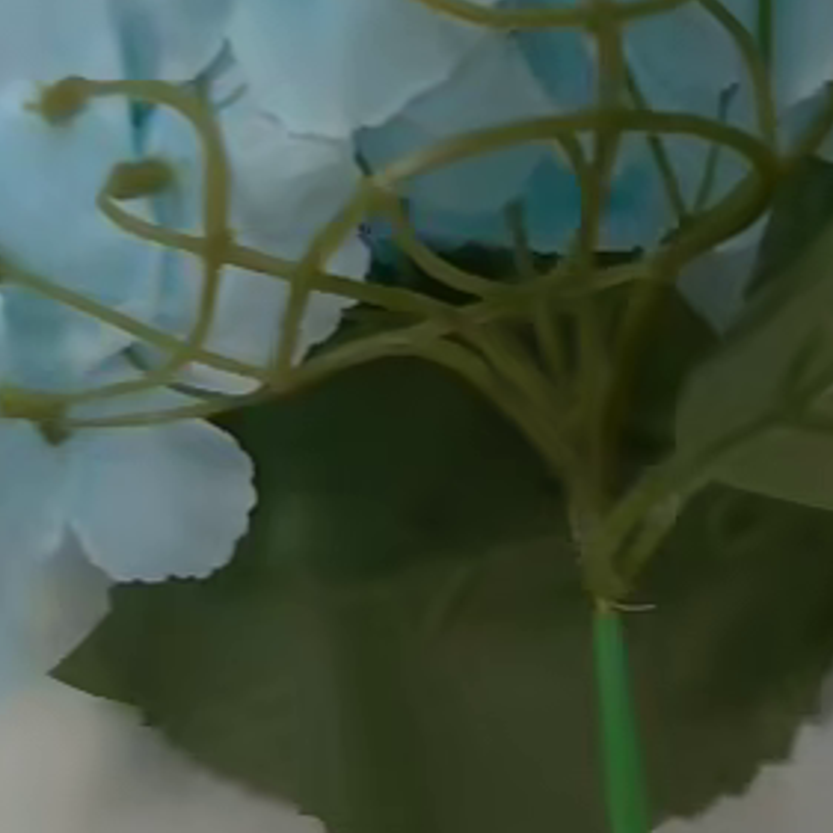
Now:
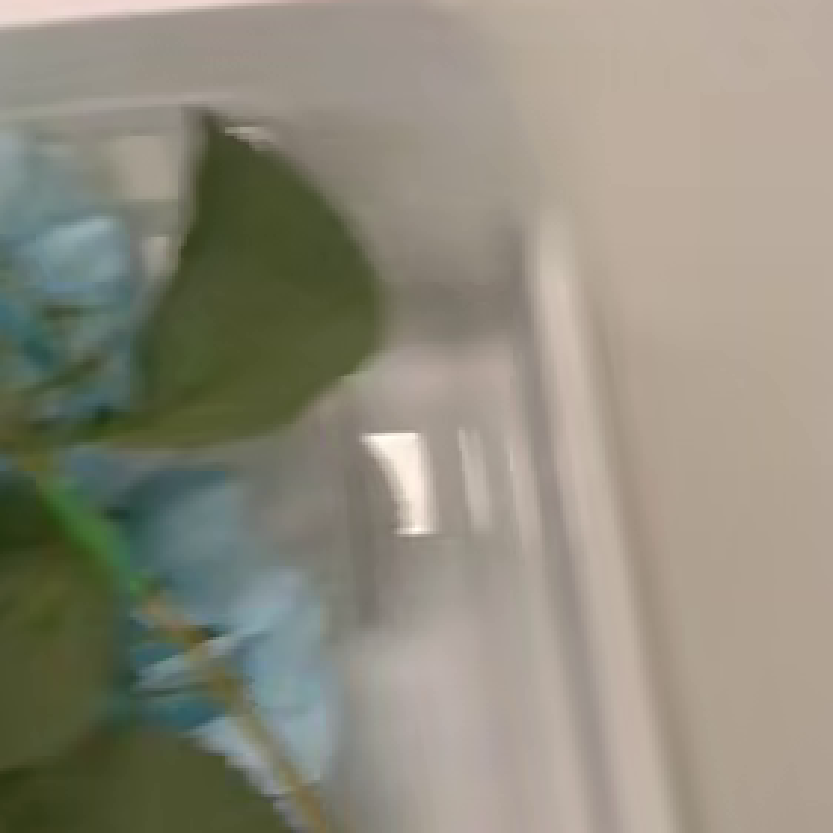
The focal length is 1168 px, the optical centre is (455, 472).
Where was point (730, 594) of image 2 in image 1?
out of view
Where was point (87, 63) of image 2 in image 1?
out of view
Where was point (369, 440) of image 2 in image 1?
out of view
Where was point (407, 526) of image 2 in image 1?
out of view
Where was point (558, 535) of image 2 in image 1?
out of view
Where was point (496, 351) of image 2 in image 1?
out of view
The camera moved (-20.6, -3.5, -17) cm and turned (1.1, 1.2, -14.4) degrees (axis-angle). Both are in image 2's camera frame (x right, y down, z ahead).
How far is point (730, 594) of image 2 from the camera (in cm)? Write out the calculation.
Match in image 1: out of view, so can't triangulate
Estimated depth ≈ 34.0 cm
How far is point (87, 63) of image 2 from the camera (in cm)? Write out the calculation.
Match in image 1: out of view, so can't triangulate
Estimated depth ≈ 27.6 cm
